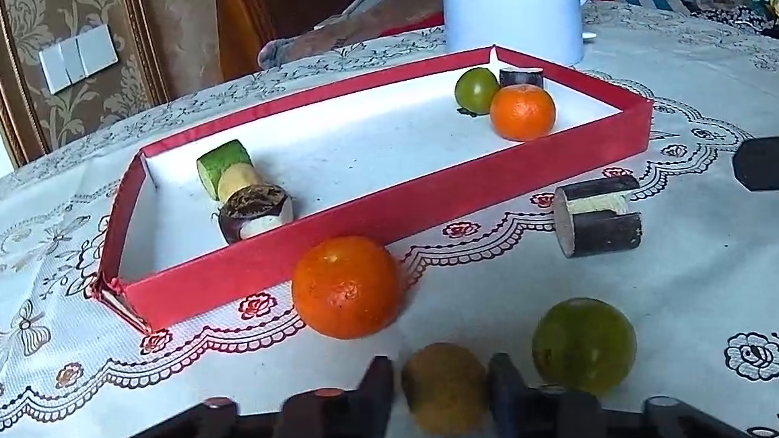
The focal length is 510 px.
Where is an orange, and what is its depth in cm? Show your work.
Position in the image: (345, 284)
Edges: (293, 297), (401, 277)
Apparent span = √((401 − 293)² + (297 − 277)²) = 110 px
Real span ≈ 4.3 cm
Distance = focal length × real span ÷ apparent span = 510 × 4.3 ÷ 110 = 19.9 cm
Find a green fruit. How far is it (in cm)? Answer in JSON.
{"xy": [585, 342], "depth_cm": 14.9}
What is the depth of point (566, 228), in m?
0.217
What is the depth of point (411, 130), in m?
0.359
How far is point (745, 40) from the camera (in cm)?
56.3
